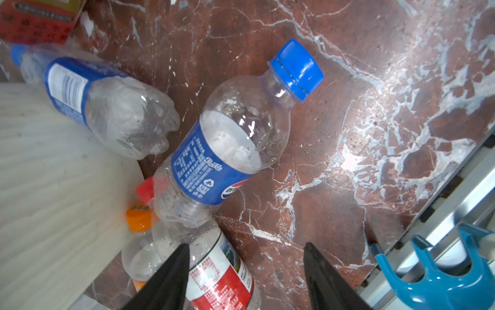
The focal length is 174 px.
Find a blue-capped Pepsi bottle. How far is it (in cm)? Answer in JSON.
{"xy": [227, 150], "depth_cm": 10.8}
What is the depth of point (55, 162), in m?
0.143
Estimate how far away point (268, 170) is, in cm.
16.8
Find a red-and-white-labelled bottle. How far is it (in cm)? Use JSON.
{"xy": [222, 274], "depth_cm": 16.6}
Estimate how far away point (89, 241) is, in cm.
15.8
